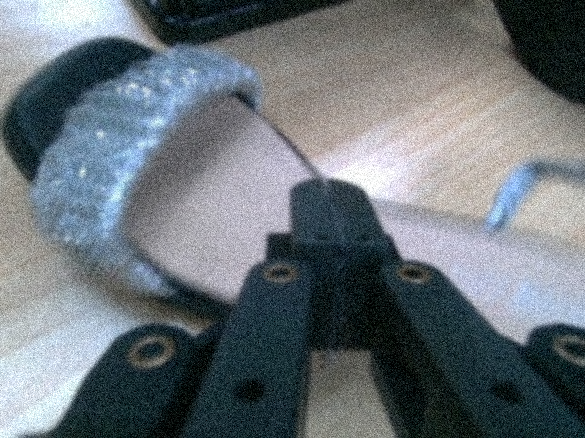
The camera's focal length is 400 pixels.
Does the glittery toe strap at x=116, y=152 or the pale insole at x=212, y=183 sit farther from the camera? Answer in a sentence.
I'd go with the pale insole.

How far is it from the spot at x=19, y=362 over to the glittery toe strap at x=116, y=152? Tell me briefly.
Roughly 73 millimetres.

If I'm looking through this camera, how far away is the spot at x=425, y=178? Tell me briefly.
Looks like 192 millimetres.

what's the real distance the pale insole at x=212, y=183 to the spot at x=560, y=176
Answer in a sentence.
I'd say 186 millimetres.

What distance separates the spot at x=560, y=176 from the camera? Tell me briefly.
Close to 213 millimetres.

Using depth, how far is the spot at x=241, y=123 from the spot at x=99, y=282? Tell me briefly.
Best guess: 84 millimetres.

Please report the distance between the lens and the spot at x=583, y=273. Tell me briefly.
Looks like 187 millimetres.

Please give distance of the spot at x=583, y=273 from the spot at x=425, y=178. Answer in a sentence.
That's roughly 88 millimetres.

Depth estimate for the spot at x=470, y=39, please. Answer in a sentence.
I'd say 251 millimetres.

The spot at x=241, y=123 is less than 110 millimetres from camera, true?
no

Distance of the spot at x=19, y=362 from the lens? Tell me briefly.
Depth: 124 millimetres.

